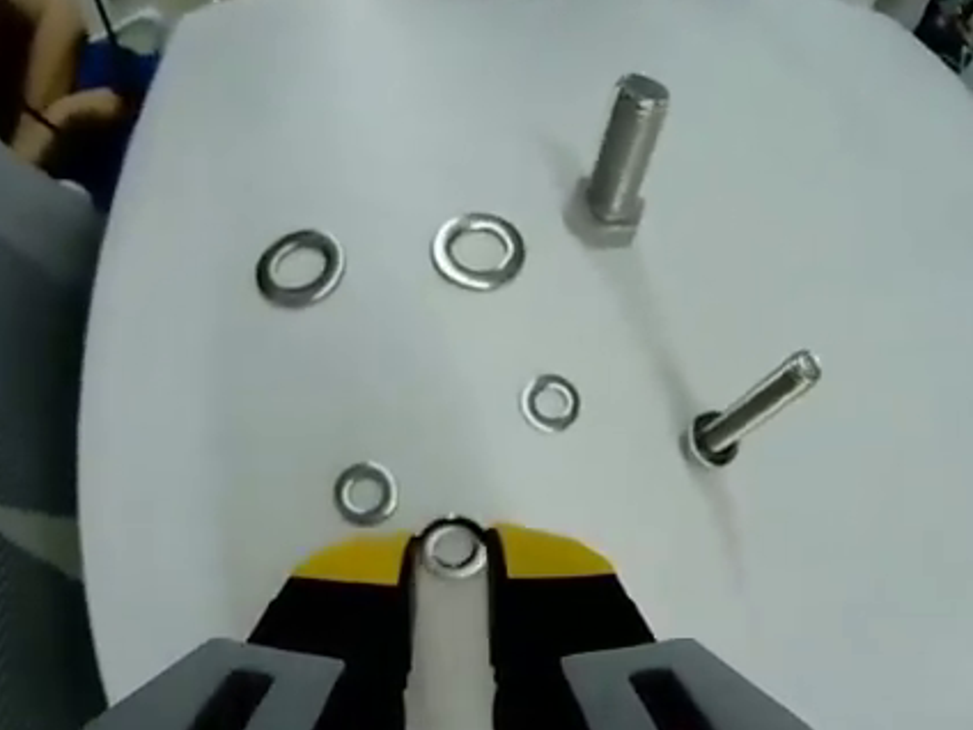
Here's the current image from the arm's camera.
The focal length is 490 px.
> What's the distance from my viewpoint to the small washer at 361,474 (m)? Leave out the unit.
0.144
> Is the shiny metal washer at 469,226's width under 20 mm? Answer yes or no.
no
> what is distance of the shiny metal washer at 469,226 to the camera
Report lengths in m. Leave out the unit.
0.194
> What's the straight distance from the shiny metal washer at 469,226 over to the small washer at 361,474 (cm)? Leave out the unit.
10.5
